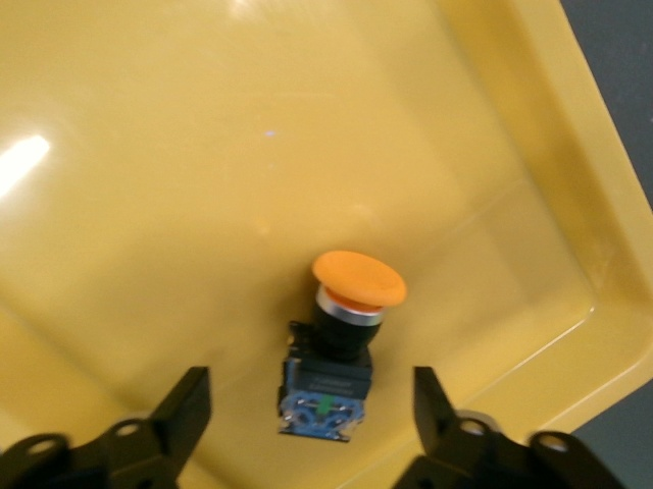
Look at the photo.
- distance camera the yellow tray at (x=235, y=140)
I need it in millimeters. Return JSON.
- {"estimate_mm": 157}
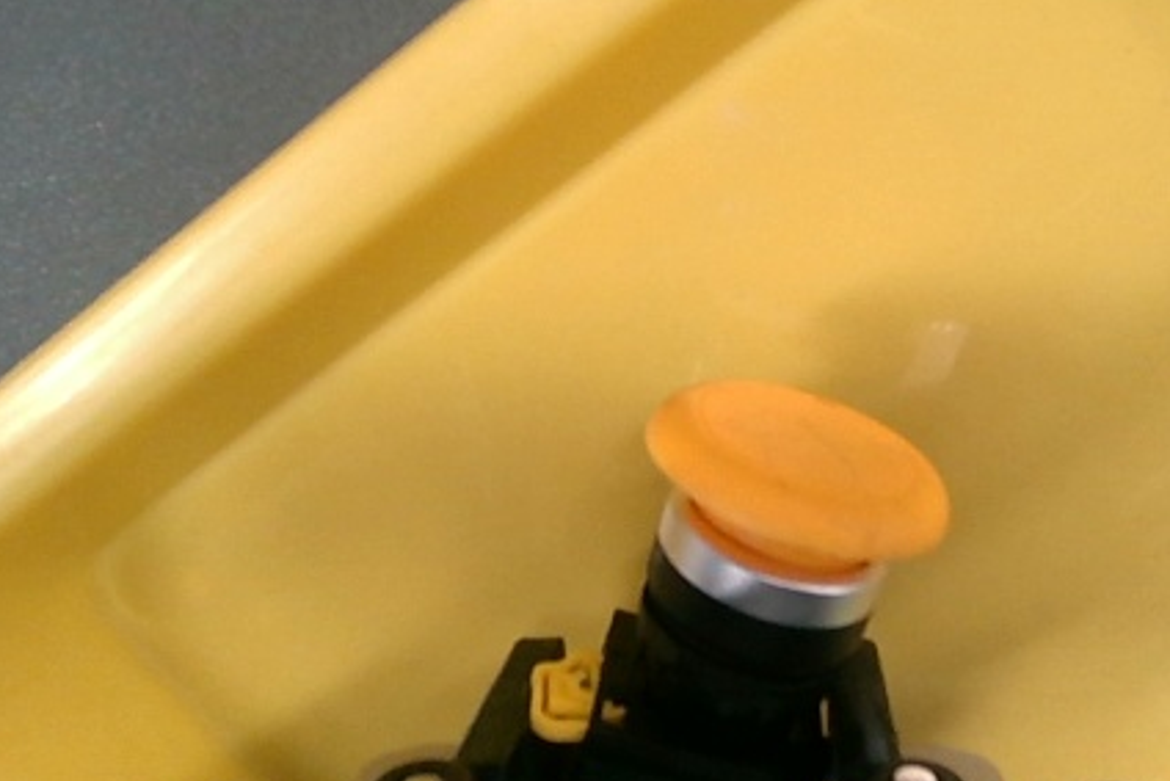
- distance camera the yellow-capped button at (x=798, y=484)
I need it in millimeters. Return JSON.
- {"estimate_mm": 130}
